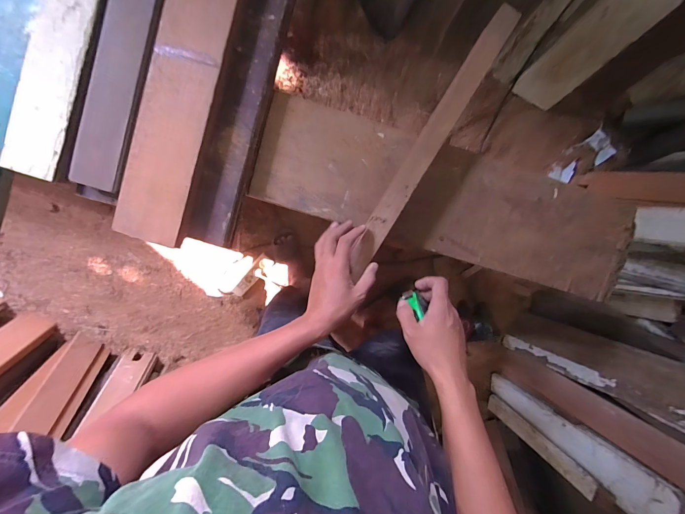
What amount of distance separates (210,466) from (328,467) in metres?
0.090

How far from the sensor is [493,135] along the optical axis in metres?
1.173

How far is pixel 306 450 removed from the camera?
0.264 meters

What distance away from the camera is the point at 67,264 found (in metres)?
1.271

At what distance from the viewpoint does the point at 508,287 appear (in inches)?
48.57

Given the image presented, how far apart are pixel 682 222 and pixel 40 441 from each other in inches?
52.89

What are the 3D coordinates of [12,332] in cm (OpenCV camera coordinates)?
(-124.3, 28.6, 118.6)

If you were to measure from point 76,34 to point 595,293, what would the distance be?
103.1 cm

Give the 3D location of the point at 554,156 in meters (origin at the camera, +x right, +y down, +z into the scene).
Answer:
(0.809, -0.382, 1.198)

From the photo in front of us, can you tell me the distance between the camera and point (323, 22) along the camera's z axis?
101.7 centimetres

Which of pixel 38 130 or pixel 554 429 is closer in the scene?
pixel 38 130

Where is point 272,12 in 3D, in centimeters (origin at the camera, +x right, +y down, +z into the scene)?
(-11.7, -41.2, 53.1)

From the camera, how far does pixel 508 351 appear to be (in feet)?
4.449

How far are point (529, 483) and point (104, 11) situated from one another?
1.882 metres

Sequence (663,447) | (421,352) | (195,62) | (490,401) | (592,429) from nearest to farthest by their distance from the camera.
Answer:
1. (421,352)
2. (195,62)
3. (663,447)
4. (592,429)
5. (490,401)

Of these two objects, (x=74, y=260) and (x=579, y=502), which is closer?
(x=579, y=502)

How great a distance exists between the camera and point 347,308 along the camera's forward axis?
474mm

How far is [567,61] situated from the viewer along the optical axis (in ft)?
3.255

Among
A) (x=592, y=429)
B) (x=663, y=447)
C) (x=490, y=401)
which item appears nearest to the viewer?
(x=663, y=447)

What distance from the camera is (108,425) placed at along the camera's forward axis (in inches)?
12.09

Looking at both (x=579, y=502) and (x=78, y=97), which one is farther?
(x=579, y=502)

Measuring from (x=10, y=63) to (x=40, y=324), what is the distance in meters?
1.098

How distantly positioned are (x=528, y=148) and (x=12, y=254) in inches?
80.26
